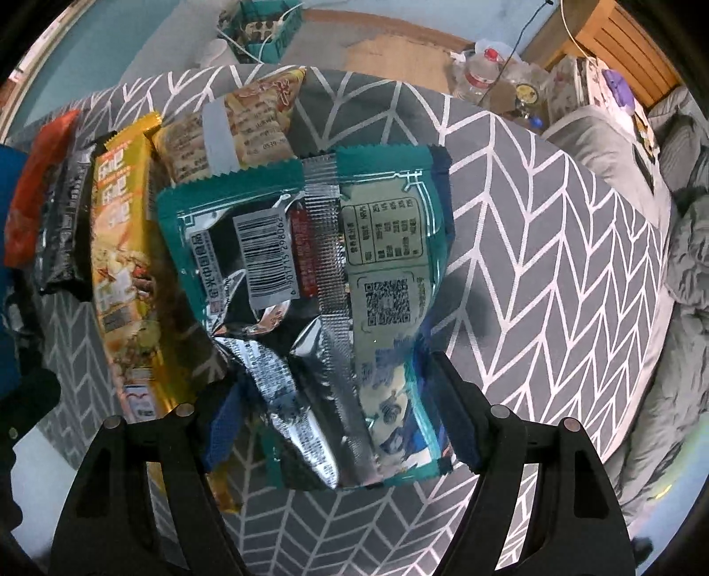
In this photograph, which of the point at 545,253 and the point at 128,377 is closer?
the point at 128,377

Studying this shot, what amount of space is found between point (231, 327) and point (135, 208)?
72 mm

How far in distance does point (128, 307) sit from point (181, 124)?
0.260 feet

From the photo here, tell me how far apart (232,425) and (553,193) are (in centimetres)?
18.9

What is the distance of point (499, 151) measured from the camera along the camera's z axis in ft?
0.37

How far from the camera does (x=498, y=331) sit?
11.8 centimetres

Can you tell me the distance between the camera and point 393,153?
0.07 m

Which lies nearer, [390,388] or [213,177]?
[213,177]

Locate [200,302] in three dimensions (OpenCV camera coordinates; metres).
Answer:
(-0.047, 0.005, 0.082)

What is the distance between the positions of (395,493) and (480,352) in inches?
3.74

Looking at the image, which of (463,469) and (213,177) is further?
(463,469)

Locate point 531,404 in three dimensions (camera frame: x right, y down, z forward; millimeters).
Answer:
(109, 68, 119)

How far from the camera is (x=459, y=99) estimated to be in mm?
113

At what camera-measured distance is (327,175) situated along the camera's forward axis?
0.07m

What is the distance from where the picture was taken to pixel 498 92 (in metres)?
0.59

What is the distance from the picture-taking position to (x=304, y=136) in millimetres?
115

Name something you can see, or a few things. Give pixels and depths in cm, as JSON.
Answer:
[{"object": "teal packet", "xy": [309, 265], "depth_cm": 7.9}, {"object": "yellow packet", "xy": [124, 247], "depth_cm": 9.1}]

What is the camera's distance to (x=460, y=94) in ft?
2.47
